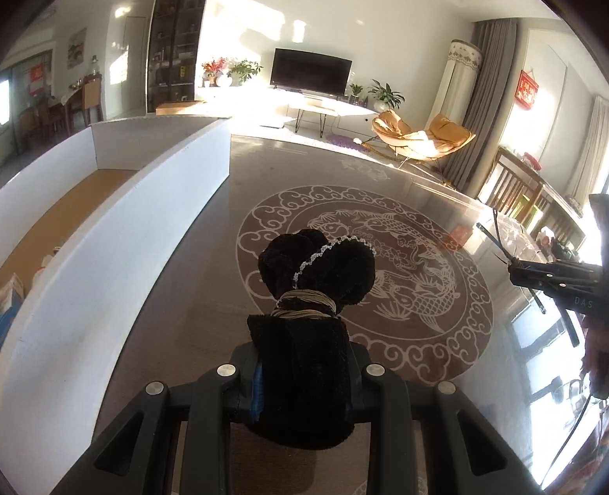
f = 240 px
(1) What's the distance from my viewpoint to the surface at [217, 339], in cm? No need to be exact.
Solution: 18 centimeters
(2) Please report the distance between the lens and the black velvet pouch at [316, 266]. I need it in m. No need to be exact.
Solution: 0.12 meters
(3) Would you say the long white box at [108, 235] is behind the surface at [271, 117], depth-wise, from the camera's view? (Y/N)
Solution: N
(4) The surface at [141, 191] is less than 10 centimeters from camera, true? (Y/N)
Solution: N
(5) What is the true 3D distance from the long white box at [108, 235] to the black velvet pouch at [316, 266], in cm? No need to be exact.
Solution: 14 centimeters
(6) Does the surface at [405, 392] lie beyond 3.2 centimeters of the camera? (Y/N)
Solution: Y
